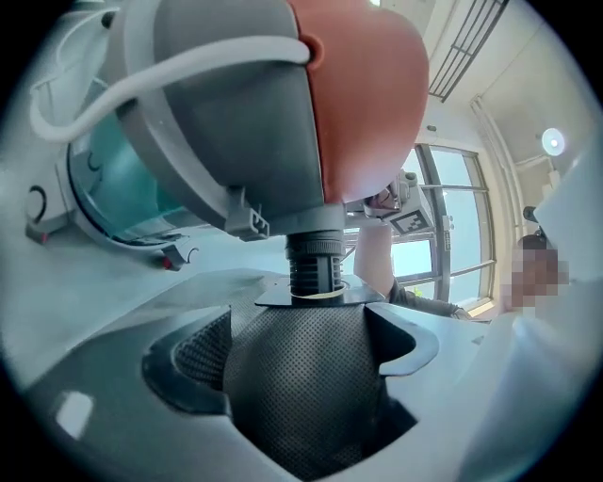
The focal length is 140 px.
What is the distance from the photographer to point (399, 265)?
211.4cm

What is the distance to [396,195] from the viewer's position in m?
0.178

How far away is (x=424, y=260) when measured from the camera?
80.19 inches

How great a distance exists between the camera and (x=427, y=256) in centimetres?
202.9
